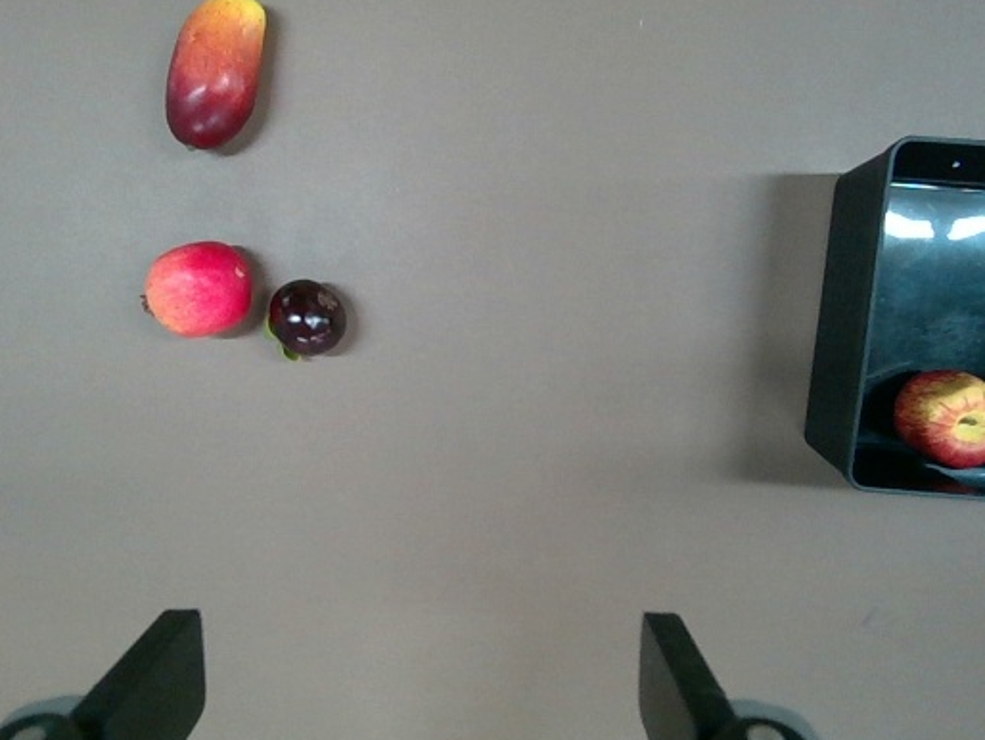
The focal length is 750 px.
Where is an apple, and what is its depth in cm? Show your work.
Position in the image: (951, 418)
Edges: (927, 456), (981, 379)
Size in pixels = sqrt((981 - 927)^2 + (456 - 379)^2) = 94 px
Real size: about 6.8 cm
Depth = focal length * real size / size in pixels = 750 * 6.8 / 94 = 54.3 cm
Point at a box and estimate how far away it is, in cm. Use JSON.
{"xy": [838, 313], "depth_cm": 55.6}
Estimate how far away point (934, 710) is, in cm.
63.5
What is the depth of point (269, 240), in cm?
61.8
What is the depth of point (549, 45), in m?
0.59
